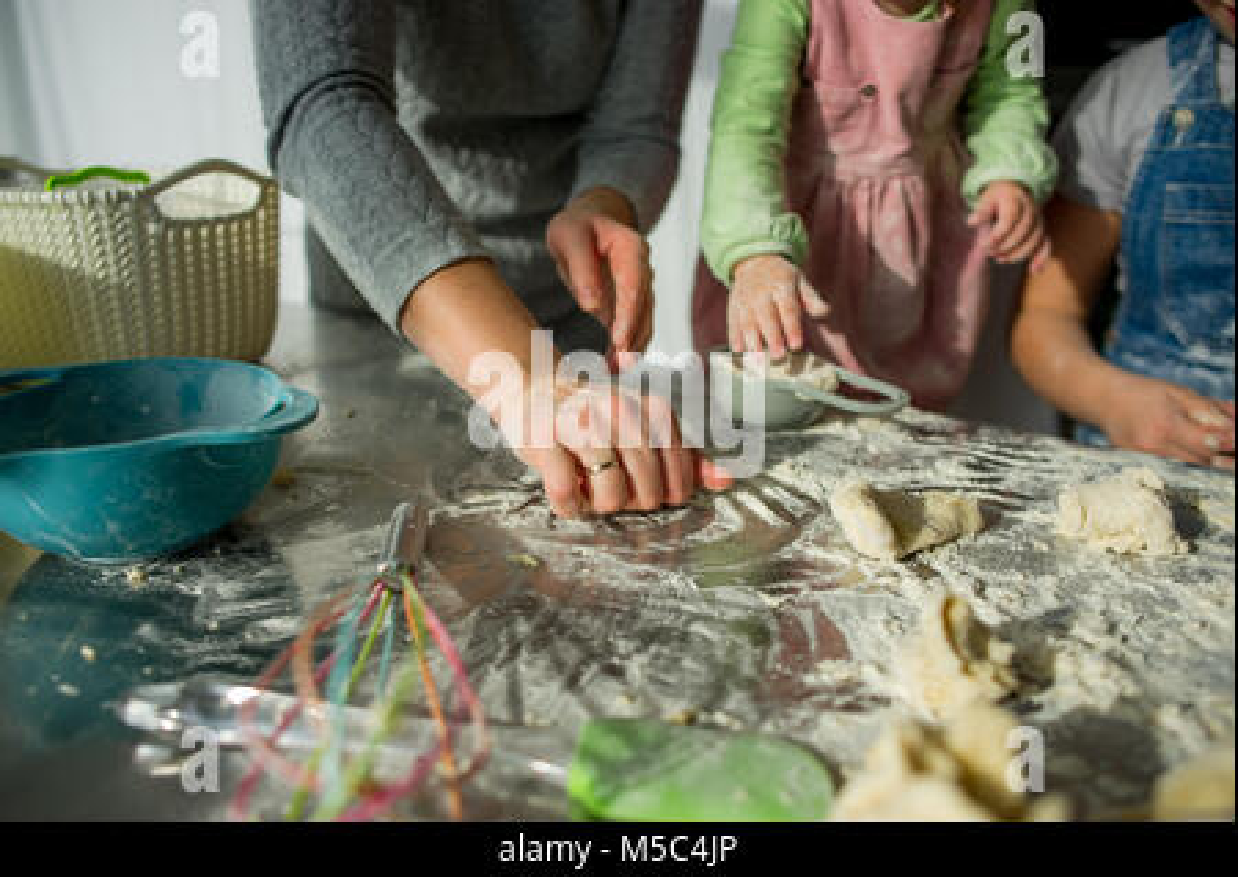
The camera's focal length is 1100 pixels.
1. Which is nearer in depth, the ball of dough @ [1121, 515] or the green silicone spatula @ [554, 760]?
The green silicone spatula is closer.
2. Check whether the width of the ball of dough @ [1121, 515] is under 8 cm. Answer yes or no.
yes
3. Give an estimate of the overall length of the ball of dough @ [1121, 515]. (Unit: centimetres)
I'd put the ball of dough @ [1121, 515] at 6.0 cm.
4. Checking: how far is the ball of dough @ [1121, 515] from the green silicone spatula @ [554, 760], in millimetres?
Just about 326 mm.
